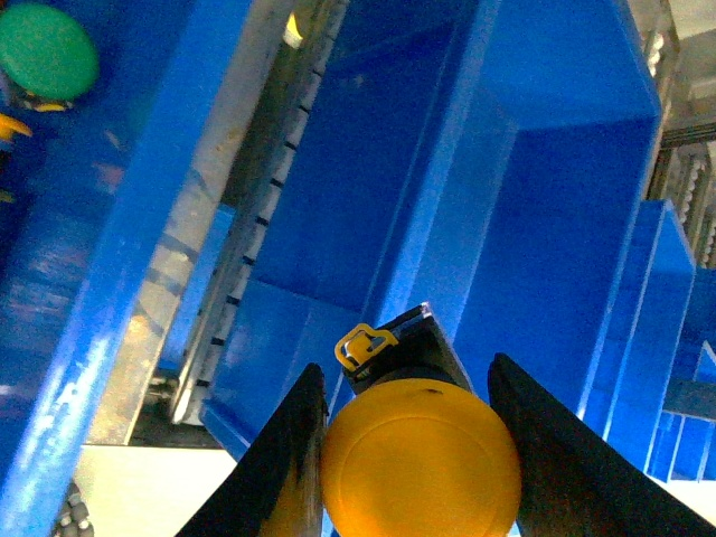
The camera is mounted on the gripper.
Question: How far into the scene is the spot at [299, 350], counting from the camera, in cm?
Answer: The camera is 30.9 centimeters from the spot at [299, 350].

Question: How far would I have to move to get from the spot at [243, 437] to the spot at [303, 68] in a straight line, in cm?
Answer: That's roughly 35.4 centimeters.

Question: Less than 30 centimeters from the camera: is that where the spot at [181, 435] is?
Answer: no

